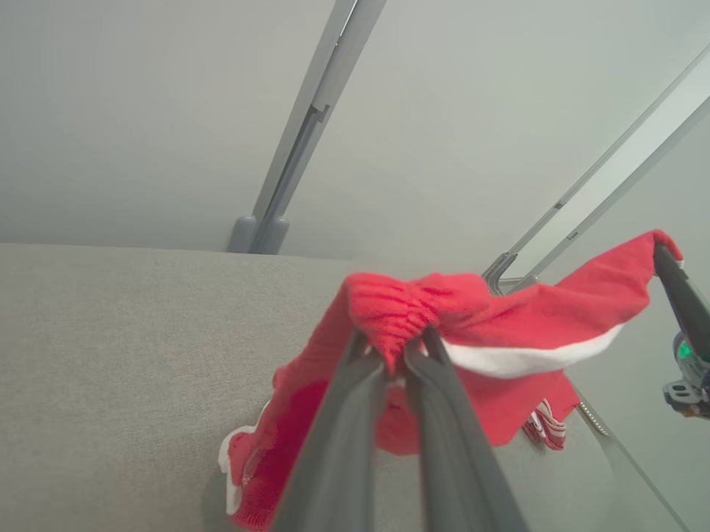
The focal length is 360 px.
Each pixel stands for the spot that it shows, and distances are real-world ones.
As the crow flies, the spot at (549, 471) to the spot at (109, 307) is 21.7 inches.
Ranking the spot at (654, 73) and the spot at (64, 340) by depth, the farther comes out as the spot at (654, 73).
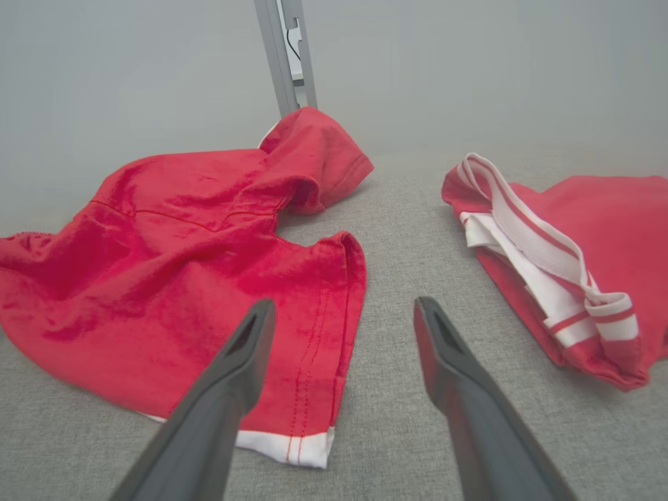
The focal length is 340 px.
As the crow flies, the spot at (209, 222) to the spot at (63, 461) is 7.0 inches.
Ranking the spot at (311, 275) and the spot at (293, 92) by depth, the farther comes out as the spot at (293, 92).
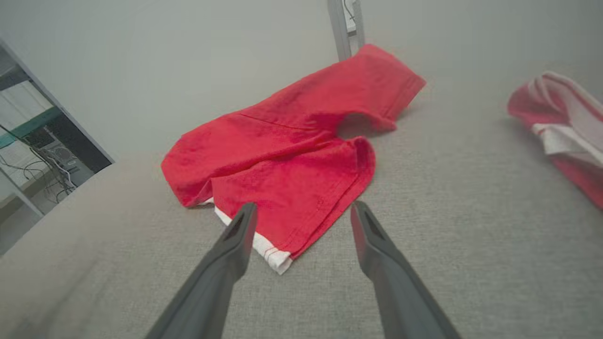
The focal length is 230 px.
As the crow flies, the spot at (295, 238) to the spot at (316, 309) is 2.2 inches.
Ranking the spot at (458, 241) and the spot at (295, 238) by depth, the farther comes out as the spot at (295, 238).
